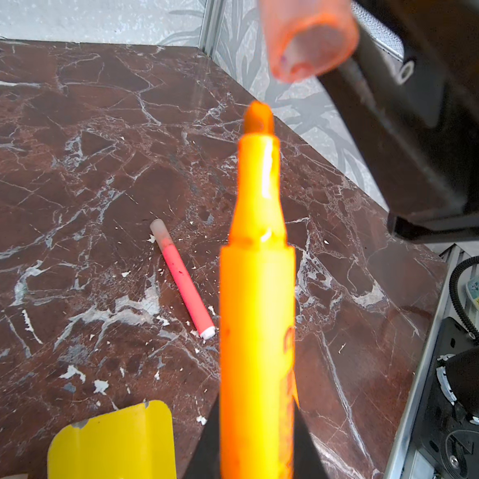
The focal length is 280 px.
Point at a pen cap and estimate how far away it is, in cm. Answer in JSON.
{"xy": [290, 21], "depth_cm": 4.5}
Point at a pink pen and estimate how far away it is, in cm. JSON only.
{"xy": [202, 323], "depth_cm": 25.8}
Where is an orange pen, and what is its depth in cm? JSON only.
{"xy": [265, 415], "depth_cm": 5.1}
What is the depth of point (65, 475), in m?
0.162
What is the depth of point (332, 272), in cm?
38.1
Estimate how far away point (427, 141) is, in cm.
6.4
